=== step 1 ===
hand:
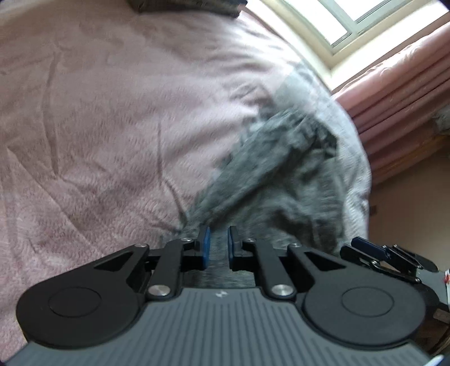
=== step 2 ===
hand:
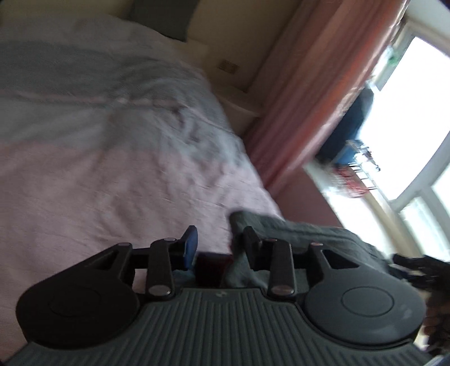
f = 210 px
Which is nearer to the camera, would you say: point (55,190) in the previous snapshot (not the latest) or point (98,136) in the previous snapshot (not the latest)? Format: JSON {"estimate": "point (55,190) in the previous snapshot (not the latest)"}
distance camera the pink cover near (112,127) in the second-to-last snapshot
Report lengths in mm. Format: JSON {"estimate_mm": 174}
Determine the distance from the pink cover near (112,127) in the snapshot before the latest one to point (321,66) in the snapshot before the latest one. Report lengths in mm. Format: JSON {"estimate_mm": 1493}
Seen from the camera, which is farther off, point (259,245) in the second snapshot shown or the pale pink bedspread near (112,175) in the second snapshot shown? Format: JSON {"estimate": "pale pink bedspread near (112,175) in the second snapshot shown"}
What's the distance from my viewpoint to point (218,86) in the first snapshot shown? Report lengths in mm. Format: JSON {"estimate_mm": 284}
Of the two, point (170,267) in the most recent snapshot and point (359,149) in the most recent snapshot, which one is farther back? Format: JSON {"estimate": "point (359,149) in the most recent snapshot"}
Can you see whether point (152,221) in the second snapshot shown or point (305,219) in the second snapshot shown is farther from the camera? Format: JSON {"estimate": "point (305,219) in the second snapshot shown"}
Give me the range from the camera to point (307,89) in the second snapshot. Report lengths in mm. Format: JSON {"estimate_mm": 1014}
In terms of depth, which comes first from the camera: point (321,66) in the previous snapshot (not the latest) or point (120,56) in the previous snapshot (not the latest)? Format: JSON {"estimate": "point (120,56) in the previous snapshot (not the latest)"}
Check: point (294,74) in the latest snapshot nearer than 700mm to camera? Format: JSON {"estimate": false}
